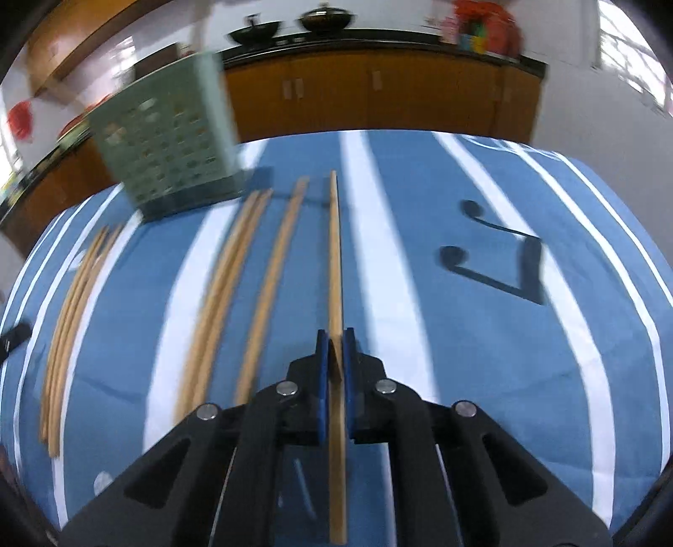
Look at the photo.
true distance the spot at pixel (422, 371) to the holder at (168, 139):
0.249 m.
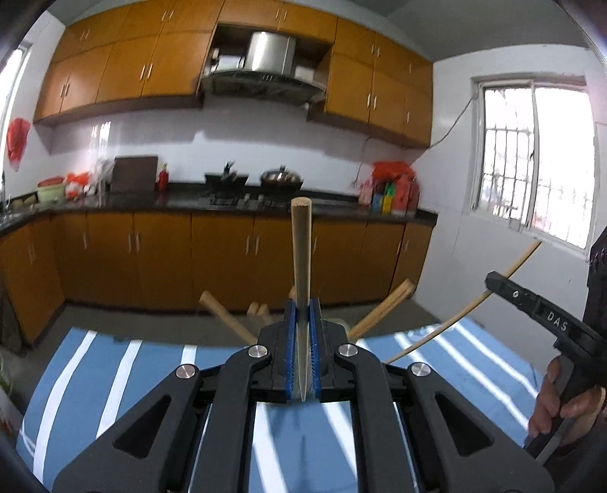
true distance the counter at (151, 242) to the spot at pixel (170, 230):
0.151 m.
